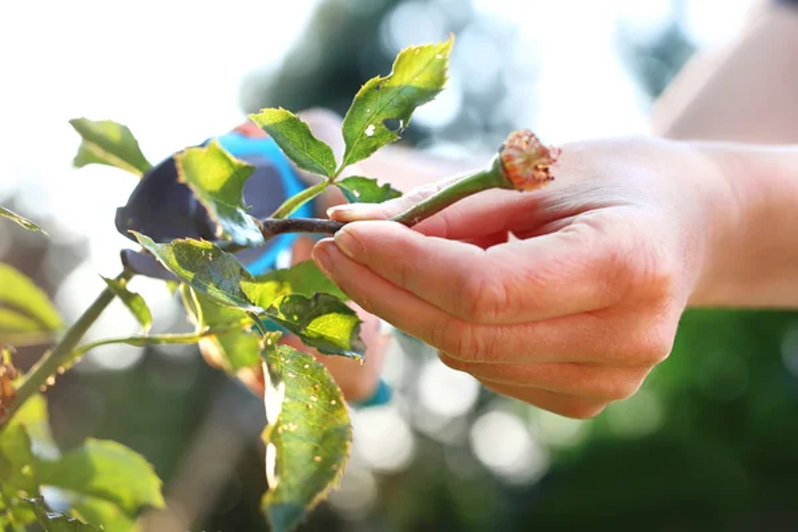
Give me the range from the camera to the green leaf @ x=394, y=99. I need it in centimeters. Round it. 41 centimetres
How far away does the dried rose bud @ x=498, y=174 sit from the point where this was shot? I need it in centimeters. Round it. 38 centimetres
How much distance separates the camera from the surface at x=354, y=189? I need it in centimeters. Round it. 43 centimetres
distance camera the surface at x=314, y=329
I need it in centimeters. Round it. 39 centimetres
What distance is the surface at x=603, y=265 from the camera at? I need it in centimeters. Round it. 40 centimetres
